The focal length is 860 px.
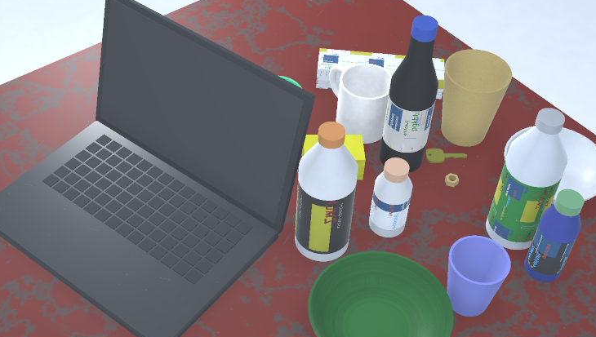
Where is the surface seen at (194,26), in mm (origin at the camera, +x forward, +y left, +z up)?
(1370, 165, 227)

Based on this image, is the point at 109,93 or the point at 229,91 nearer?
the point at 229,91

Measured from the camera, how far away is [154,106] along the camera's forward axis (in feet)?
3.671

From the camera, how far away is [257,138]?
1035 millimetres

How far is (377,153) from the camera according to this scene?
1192 mm

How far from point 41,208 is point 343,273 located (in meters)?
0.392

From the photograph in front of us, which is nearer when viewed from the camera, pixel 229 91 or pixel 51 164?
pixel 229 91

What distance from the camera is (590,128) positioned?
8.602 feet

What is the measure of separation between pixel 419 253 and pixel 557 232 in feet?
0.569

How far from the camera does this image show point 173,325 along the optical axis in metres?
0.976

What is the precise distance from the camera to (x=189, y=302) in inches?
39.32

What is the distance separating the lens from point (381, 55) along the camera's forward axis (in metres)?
1.278

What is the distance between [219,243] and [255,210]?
63mm

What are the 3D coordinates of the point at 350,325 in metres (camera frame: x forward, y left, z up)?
(0.995, -0.061, -0.182)

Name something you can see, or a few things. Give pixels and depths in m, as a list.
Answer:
- bottle (326,196): 0.972 m
- cup (469,105): 1.139 m

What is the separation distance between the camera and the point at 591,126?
8.627 feet

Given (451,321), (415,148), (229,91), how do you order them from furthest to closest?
(415,148) → (229,91) → (451,321)

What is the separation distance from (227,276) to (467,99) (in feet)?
1.288
